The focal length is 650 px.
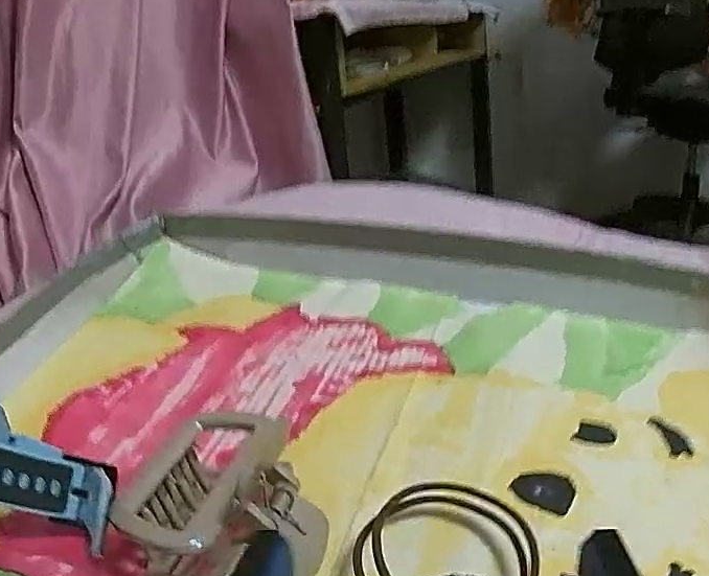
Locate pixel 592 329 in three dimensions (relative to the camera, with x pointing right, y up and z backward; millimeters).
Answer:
(115, -19, -297)

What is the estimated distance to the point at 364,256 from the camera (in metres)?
0.35

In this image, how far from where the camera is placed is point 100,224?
29.98 inches

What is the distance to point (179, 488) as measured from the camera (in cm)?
17.9

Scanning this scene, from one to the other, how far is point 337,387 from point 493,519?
0.314 feet

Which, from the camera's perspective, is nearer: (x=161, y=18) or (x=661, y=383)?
(x=661, y=383)

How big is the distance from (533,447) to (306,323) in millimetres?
135

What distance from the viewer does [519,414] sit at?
0.795 ft

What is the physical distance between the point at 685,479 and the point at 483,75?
187.0cm

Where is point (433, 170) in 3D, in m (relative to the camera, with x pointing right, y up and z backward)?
(0.261, 0.400, -2.149)

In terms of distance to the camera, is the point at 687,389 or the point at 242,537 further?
the point at 687,389

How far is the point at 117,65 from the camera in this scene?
2.809 ft

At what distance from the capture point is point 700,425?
0.746 feet

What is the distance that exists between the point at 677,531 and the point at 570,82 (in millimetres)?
1919

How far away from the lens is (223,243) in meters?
0.37

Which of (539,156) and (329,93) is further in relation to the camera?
(539,156)

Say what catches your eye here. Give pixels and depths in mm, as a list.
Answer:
- watch [6,471]: 182 mm
- desk [393,53]: 1288 mm
- office chair [676,64]: 1591 mm

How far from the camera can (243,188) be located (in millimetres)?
915
